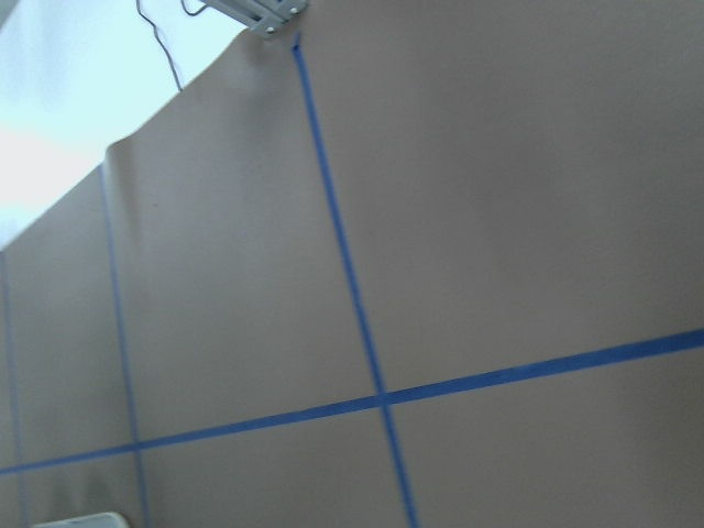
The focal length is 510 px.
<question>Could you check if point (194, 463) is closer to the camera than 45 cm? (yes/no)</question>
<answer>No</answer>
<question>How far is point (471, 506) from where the picture was taken?</question>
<answer>The range from the camera to point (471, 506) is 39.2 cm.</answer>
<question>If I drew a straight line from point (33, 232) to point (133, 150), how long would it be?</question>
<answer>Going straight from point (33, 232) to point (133, 150) covers 38.9 cm.</answer>
<question>Which object lies further away from the lens, point (628, 504) or point (133, 150)?</question>
<answer>In terms of distance to the camera, between point (628, 504) and point (133, 150) the larger belongs to point (133, 150).</answer>
<question>camera to point (13, 299) distance pls</question>
<answer>The camera sees point (13, 299) at a depth of 102.7 cm.</answer>
<question>From where the camera sits, does point (33, 232) lie nearer than point (372, 307)? (yes/no)</question>
<answer>No</answer>
<question>Please estimate how far point (194, 463) lies from point (471, 506).</question>
<answer>Measured in 3D, the distance from point (194, 463) to point (471, 506) is 39.8 cm.</answer>
